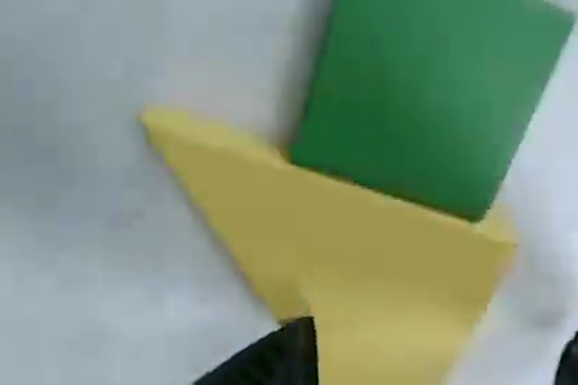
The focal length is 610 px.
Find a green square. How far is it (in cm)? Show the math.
Position in the image: (438, 61)
Edge pixels: (323, 51), (530, 117)
Apparent size = sqrt((530 - 323)**2 + (117 - 51)**2) = 217 px
True size ~ 3.5 cm
Depth = focal length * true size / apparent size = 610 * 3.5 / 217 = 9.8 cm
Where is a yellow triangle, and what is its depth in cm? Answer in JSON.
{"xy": [396, 279], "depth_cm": 11.7}
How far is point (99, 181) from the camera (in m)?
0.11
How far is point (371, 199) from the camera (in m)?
0.11
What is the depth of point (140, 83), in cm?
10.5
